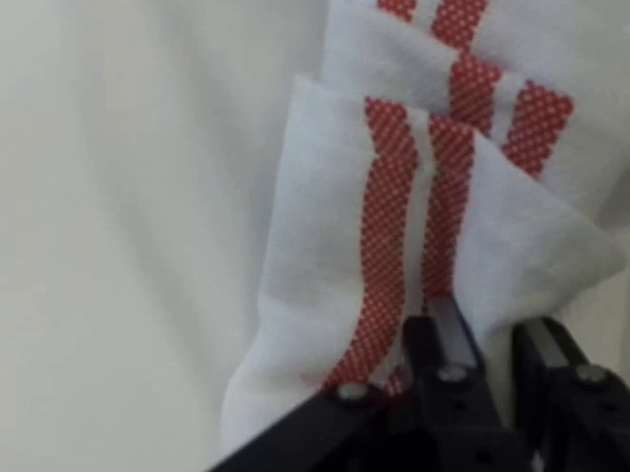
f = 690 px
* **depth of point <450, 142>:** 0.145 meters
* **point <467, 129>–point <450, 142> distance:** 0.004 meters
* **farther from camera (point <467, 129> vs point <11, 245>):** Point <11, 245>
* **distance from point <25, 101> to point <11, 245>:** 0.043 meters
